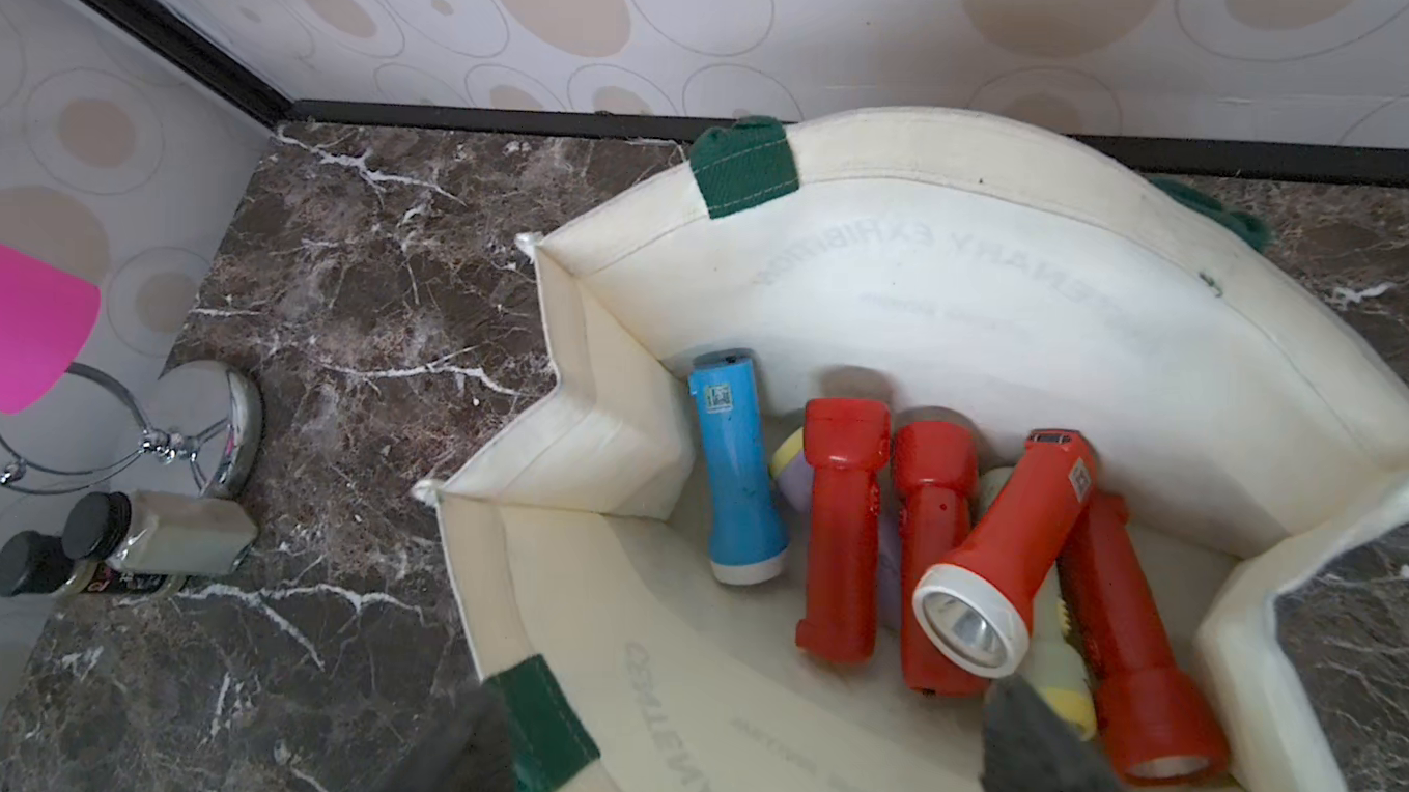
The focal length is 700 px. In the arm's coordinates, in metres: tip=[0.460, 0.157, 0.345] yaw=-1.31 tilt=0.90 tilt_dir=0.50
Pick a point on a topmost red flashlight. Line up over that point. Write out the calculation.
Topmost red flashlight: pixel (1006, 562)
Where the gripper would land: (912, 669)
Error right in the image: about 0.045 m
Error up in the image: about 0.040 m
Image right, in the arm's axes = (cos(yaw), sin(yaw)) = (cos(-1.31), sin(-1.31)) = (0.258, -0.966)
Image up, in the arm's axes = (-sin(yaw), cos(yaw)) = (0.966, 0.258)
Move = error right * image right + error up * image up = 0.045 * (0.258, -0.966) + 0.040 * (0.966, 0.258) = (0.050, -0.033) m
Target = tip + move = (0.460, 0.157) + (0.050, -0.033) = (0.510, 0.124) m
Distance to move = sqrt(0.050^2 + (-0.033)^2) = 0.060 m
Lined up before the move (within 0.02 m)? 0.060 >= 0.02, so no
